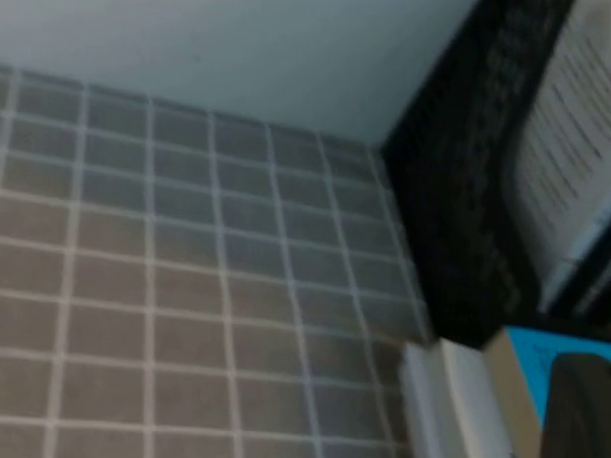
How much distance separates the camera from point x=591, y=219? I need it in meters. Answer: ~0.470m
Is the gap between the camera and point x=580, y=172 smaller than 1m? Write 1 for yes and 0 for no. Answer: 1
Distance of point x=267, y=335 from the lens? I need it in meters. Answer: ~0.507m
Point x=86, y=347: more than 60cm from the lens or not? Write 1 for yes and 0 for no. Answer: 0
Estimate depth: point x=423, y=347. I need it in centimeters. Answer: ~55.8cm
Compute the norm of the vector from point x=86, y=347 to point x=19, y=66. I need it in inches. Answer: ~10.1in
